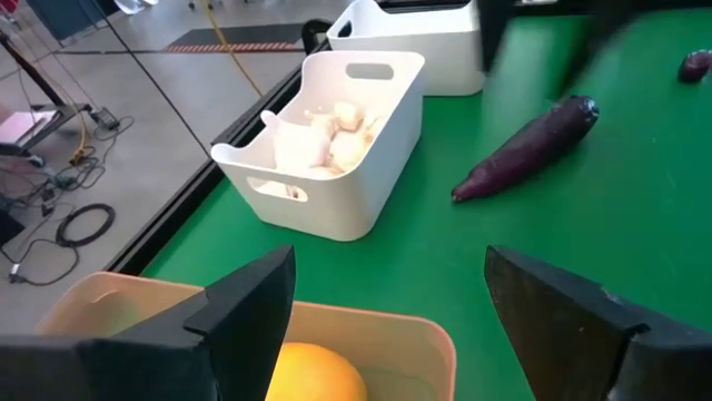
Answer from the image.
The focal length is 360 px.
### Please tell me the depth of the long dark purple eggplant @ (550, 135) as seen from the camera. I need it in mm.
Estimated at 315mm.

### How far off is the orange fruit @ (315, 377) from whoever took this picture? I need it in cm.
I'd say 19.2cm.

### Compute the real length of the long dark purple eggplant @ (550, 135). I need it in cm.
About 15.3cm, I think.

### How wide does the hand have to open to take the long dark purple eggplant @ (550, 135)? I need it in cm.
roughly 3.9cm

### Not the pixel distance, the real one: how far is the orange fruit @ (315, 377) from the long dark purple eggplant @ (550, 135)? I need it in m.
Roughly 0.274m.

